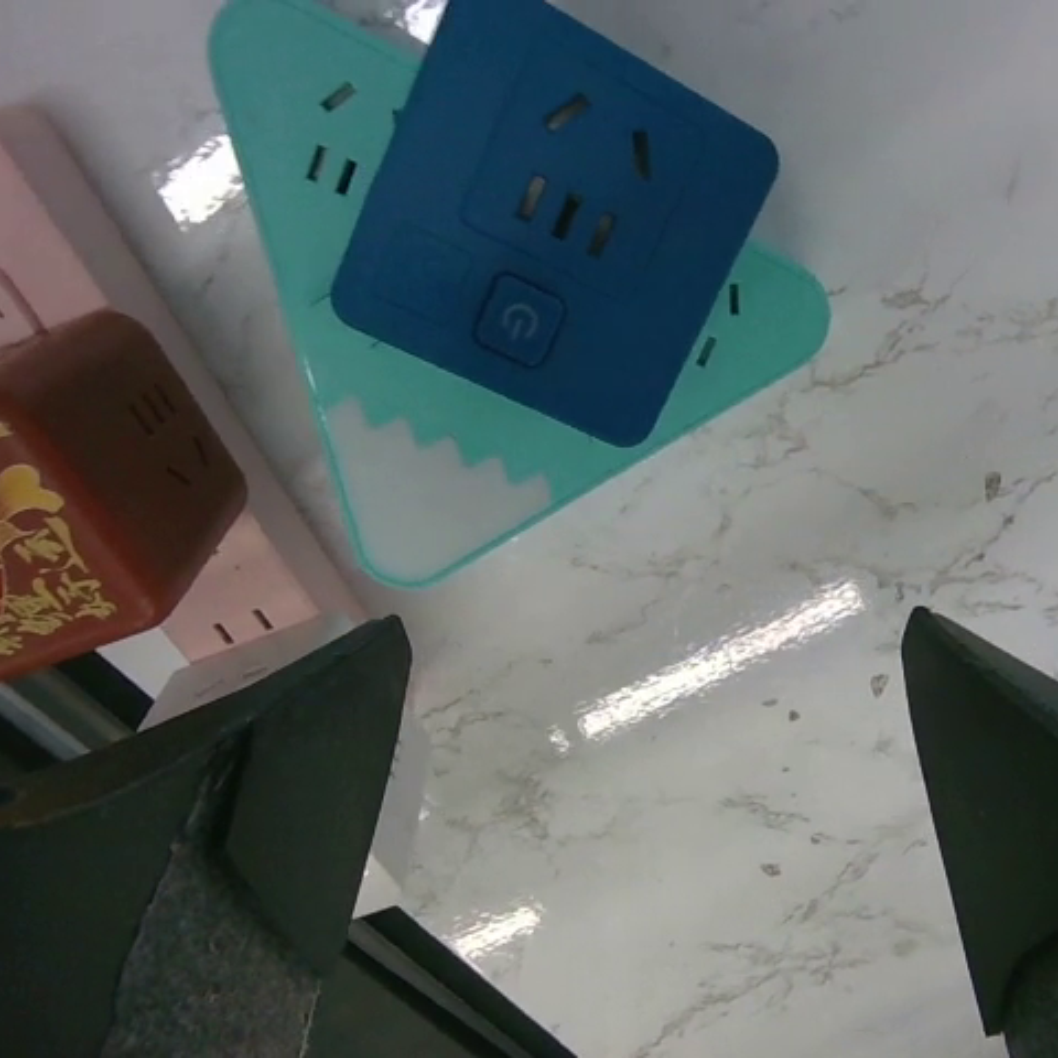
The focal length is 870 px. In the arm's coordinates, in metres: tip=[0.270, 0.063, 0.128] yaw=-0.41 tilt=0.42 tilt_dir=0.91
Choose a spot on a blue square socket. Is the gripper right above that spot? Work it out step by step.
Blue square socket: at (549, 219)
Where the gripper would land: (619, 466)
Gap right in the picture ≈ -0.013 m
Gap up in the picture ≈ 0.066 m
Picture right, in the arm's axes = (cos(yaw), sin(yaw)) = (cos(-0.41), sin(-0.41)) = (0.917, -0.399)
Picture up, in the arm's axes = (-sin(yaw), cos(yaw)) = (0.399, 0.917)
Move = gap right × picture right + gap up × picture up = -0.013 × (0.917, -0.399) + 0.066 × (0.399, 0.917) = (0.014, 0.066) m
New position = tip + move = (0.270, 0.063) + (0.014, 0.066) = (0.284, 0.129) m
Distance to move = √(0.014² + 0.066²) = 0.067 m
Lined up (within 0.02 m)? 0.067 ≥ 0.02, so no
